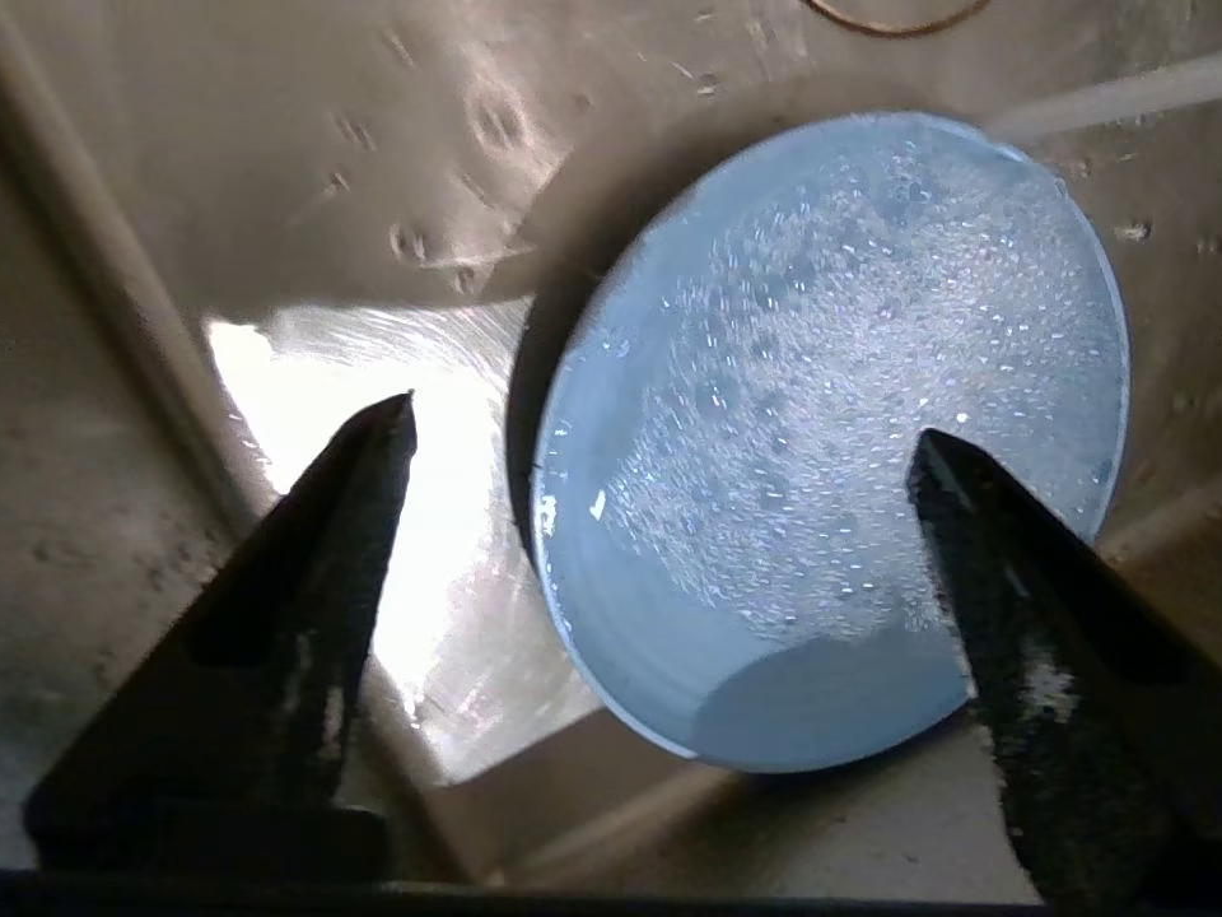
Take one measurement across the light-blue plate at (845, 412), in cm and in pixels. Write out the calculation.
True size ≈ 19.8 cm
Opposite edges: (612, 710), (1041, 164)
Apparent size = √((1041 − 612)² + (710 − 164)²) = 694 px
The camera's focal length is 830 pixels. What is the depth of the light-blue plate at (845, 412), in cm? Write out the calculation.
Distance from the camera = focal length × true size / apparent size = 830 × 19.8 / 694 = 23.7 cm
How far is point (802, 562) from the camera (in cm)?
26.2
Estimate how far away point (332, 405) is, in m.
0.216
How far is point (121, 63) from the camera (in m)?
0.181
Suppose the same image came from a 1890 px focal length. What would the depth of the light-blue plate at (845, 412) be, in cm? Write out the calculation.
Distance from the camera = focal length × true size / apparent size = 1890 × 19.8 / 694 = 53.9 cm
